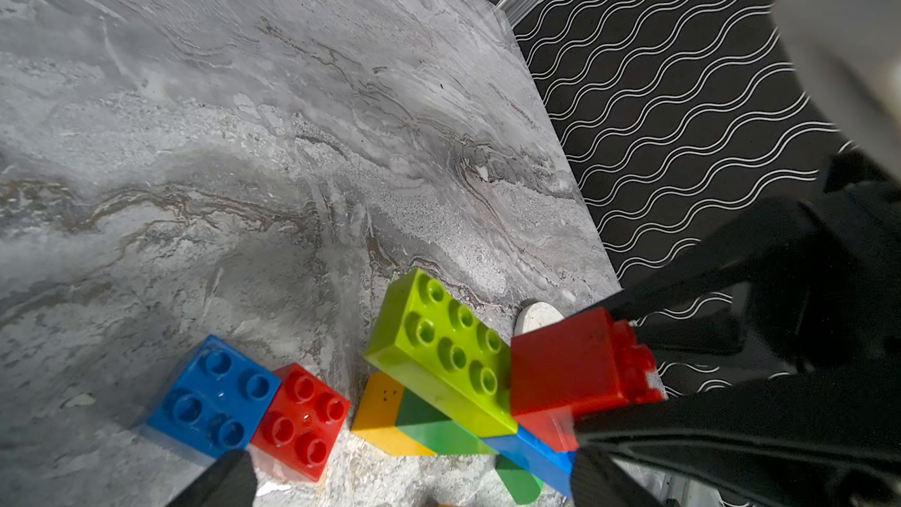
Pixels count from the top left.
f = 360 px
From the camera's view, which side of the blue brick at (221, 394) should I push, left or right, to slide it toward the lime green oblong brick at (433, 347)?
left
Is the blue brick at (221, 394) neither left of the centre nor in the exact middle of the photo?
no
